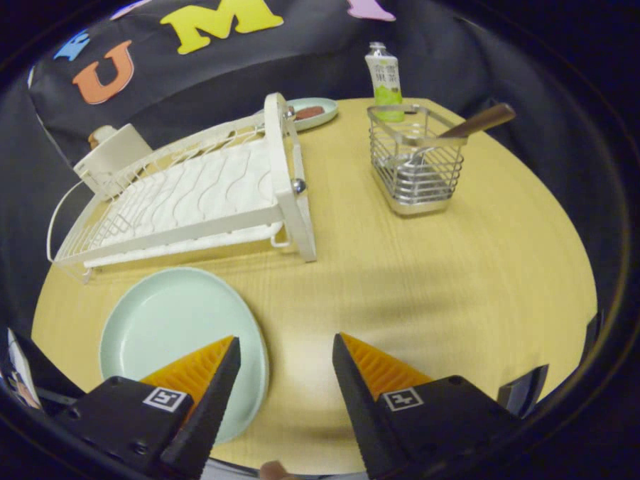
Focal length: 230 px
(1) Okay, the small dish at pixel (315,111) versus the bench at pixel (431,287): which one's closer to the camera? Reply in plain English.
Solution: The bench, it seems.
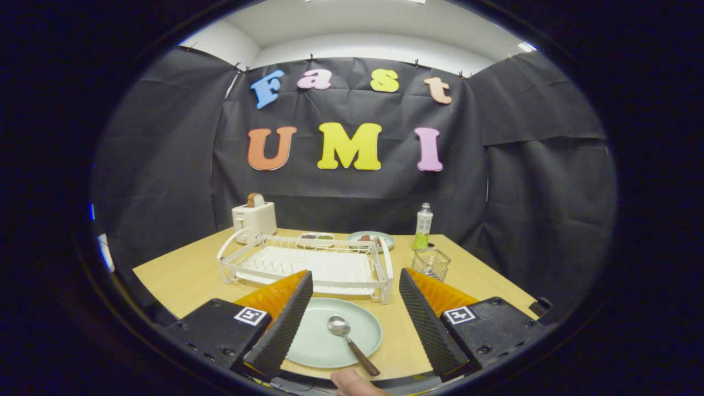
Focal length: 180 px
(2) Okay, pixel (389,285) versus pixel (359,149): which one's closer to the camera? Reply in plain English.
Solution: Pixel (389,285), it seems.
